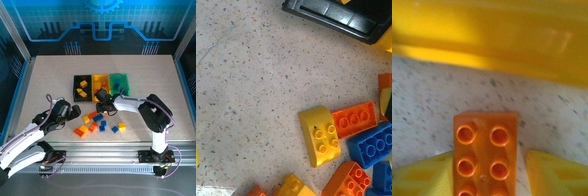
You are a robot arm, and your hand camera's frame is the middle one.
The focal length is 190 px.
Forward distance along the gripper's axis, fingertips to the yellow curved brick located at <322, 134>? 8.6 centimetres
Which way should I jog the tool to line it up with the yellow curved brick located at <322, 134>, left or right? Right
